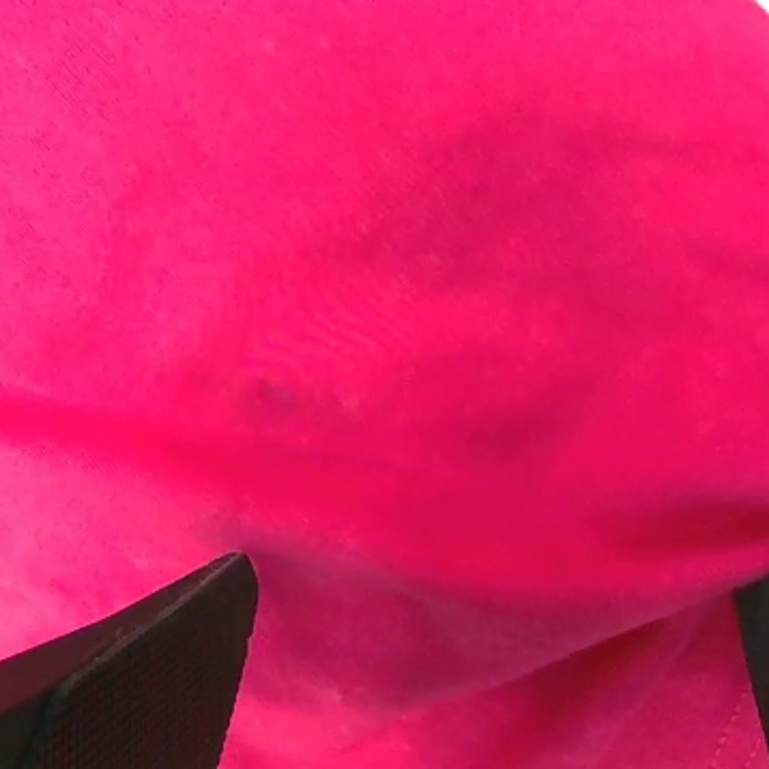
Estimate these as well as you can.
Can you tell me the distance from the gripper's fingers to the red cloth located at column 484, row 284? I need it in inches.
2.0 inches
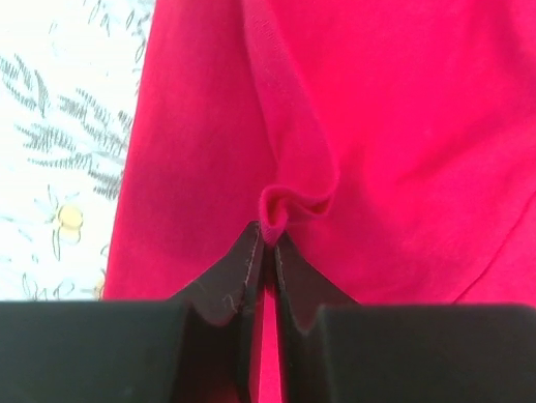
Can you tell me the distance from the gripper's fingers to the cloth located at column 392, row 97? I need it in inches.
2.6 inches
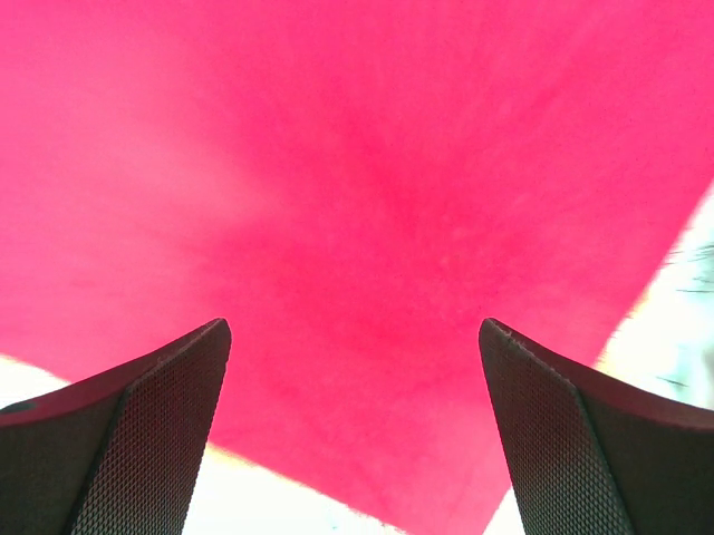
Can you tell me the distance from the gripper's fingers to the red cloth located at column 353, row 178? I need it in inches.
3.8 inches
